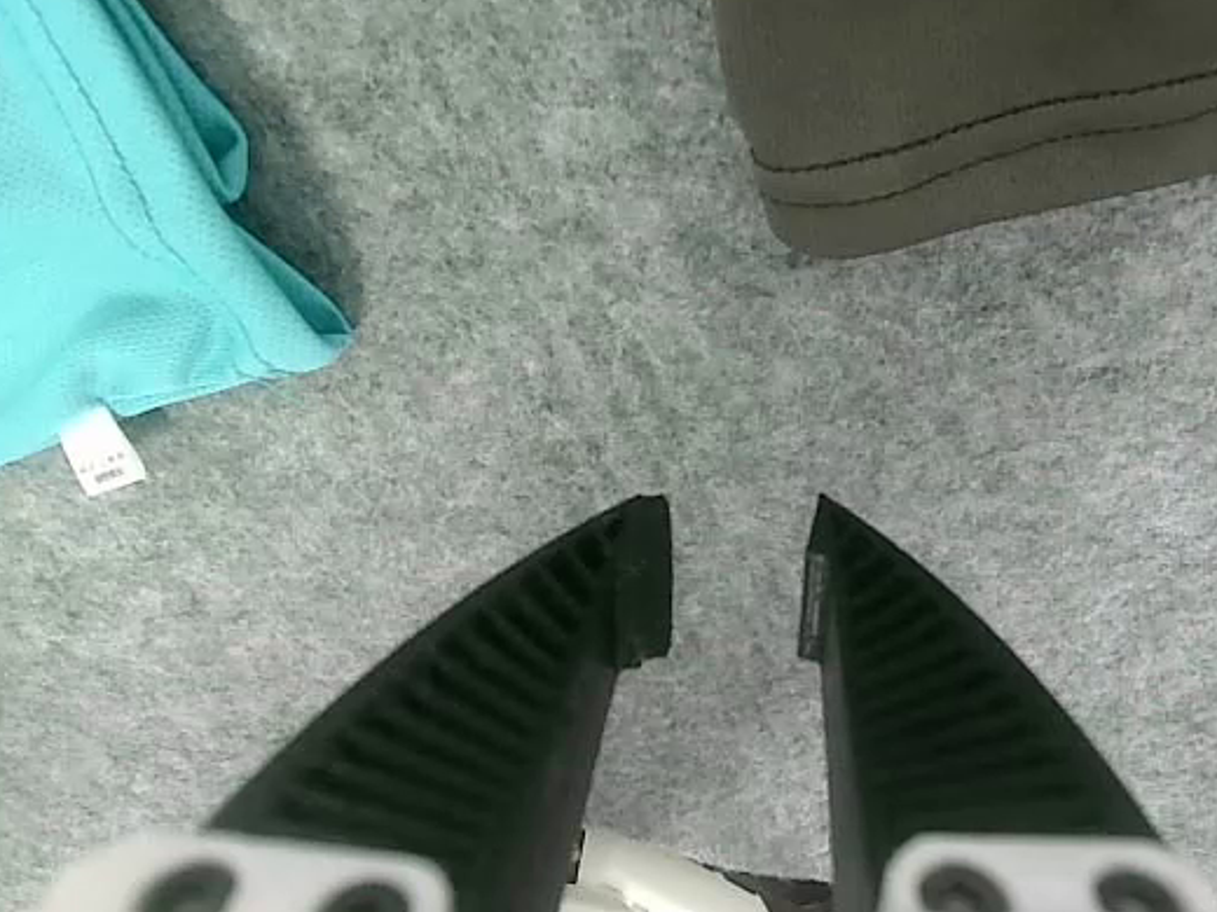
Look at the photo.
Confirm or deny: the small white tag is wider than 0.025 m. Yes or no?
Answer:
No.
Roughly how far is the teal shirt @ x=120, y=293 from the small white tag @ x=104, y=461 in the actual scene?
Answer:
0.036 m.
